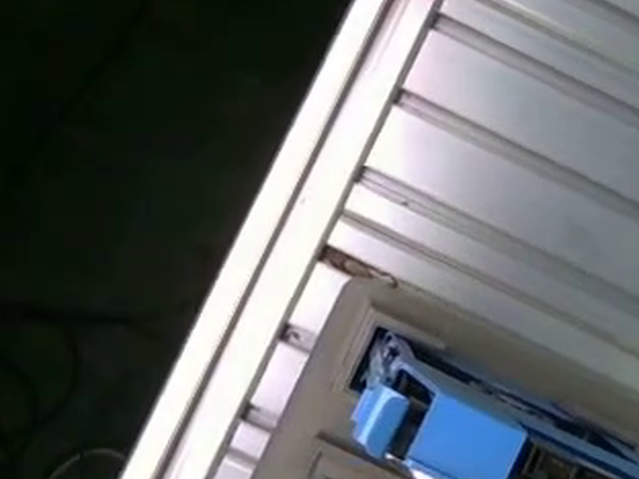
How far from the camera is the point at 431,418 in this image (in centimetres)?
21.0

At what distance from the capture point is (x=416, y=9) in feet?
1.209

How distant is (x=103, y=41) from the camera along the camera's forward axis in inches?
47.63

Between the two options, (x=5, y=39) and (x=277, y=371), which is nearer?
(x=277, y=371)

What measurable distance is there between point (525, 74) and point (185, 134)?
890 mm

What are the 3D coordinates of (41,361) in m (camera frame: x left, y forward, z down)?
(0.400, 1.221, 0.176)

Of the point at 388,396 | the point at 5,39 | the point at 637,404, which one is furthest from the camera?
the point at 5,39

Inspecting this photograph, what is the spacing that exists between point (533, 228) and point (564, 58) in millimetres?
81

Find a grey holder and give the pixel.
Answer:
(351,359)

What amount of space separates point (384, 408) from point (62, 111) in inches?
43.41

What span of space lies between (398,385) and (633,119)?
203 millimetres

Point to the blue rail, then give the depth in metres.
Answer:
[445,437], 0.210 metres

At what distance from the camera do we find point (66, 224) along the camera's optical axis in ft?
3.984

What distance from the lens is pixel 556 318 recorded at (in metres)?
0.365

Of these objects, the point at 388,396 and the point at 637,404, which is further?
the point at 637,404

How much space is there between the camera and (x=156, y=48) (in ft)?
3.958

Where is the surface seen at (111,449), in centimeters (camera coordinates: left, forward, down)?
(29.9, 121.6, 30.4)

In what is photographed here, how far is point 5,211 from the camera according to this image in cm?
121.8

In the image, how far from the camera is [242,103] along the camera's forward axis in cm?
120.0
